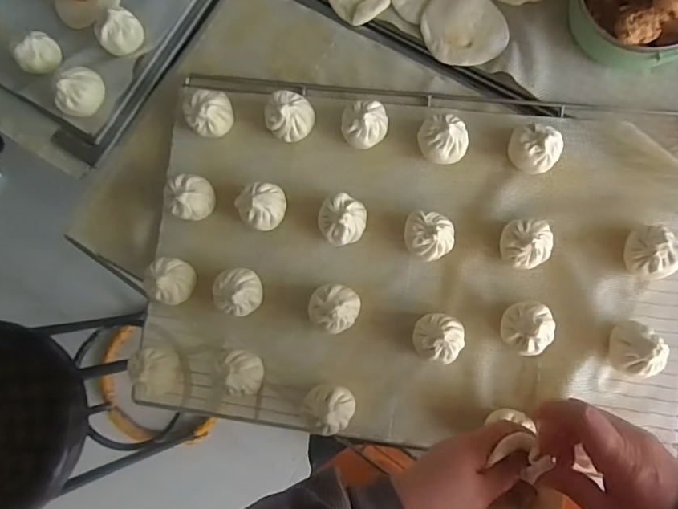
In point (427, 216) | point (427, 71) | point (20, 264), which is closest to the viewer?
point (427, 216)

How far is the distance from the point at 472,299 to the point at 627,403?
0.190 meters

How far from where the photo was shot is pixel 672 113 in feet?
1.751

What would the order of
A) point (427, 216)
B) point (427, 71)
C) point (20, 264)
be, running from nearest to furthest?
point (427, 216) → point (427, 71) → point (20, 264)

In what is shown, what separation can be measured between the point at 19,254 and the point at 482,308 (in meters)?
1.489

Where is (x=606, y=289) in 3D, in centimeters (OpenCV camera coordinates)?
(28.2, 3.7, 50.6)

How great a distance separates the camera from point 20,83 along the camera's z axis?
648 mm

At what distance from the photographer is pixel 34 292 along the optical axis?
4.823 ft

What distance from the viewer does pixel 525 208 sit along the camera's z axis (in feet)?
1.751

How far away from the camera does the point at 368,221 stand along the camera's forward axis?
55.3 centimetres

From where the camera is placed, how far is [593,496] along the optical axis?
33.6 centimetres

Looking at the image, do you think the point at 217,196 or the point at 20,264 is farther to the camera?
the point at 20,264

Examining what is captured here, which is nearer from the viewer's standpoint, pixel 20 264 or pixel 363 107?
pixel 363 107

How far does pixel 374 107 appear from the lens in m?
0.538

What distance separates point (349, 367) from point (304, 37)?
1.301 ft

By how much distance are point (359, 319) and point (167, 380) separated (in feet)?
0.738

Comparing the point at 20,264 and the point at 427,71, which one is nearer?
the point at 427,71

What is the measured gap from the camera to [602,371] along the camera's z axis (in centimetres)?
50.0

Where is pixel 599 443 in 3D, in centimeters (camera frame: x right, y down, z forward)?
(17.5, 12.7, 32.2)

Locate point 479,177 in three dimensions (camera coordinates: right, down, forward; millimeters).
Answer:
(158, -87, 547)

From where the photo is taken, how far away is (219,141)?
1.947 feet

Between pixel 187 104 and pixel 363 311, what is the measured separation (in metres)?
0.309

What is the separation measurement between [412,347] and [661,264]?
26.4 centimetres
